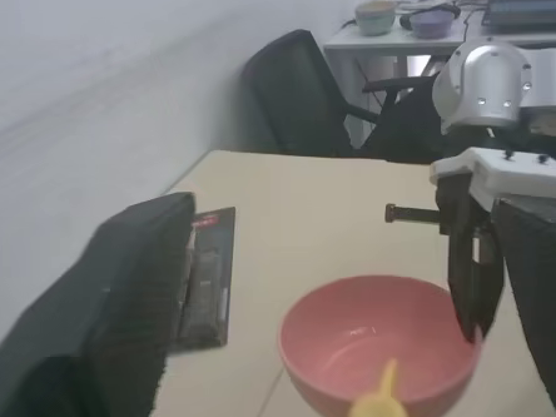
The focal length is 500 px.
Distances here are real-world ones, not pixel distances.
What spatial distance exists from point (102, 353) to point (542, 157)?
0.280 m

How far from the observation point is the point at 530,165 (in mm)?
264

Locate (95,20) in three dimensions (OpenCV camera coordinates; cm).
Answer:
(-27.0, -28.0, 73.3)

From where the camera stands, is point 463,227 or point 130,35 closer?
point 463,227

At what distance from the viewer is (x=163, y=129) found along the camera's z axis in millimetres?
881

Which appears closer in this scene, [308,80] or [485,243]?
[485,243]

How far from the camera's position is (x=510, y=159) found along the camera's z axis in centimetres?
27.3

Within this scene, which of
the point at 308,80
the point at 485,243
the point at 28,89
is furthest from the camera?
the point at 308,80

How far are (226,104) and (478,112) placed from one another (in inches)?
29.33

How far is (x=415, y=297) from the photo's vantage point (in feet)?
1.141

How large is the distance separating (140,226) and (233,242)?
620 millimetres

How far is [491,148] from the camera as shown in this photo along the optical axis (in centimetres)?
31.3

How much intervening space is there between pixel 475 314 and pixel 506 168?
0.320ft

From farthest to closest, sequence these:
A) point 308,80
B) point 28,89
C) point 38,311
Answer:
point 308,80
point 28,89
point 38,311

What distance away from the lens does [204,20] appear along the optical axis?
923 mm

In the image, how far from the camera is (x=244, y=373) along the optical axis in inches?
19.94

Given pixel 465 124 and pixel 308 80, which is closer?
pixel 465 124

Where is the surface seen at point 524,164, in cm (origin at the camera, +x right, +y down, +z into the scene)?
(13.7, -2.4, 26.6)

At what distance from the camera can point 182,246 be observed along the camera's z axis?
0.314 ft

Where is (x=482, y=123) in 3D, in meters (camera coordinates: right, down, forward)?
(0.135, -0.056, 0.314)

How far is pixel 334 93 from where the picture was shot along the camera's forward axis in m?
1.318

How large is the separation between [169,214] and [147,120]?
80.0cm

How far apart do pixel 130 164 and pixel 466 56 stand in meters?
0.626
